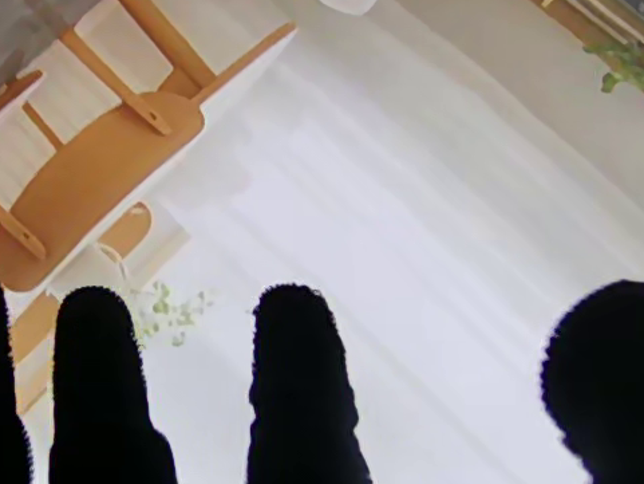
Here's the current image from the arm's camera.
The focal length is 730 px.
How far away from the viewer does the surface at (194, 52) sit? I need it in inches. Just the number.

19.7

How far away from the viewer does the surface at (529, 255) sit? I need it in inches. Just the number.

20.0

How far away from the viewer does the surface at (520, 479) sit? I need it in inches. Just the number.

18.7

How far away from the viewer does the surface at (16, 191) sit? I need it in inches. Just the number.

18.1

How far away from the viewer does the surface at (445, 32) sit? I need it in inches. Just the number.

21.2

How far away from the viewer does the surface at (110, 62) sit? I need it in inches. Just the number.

19.2

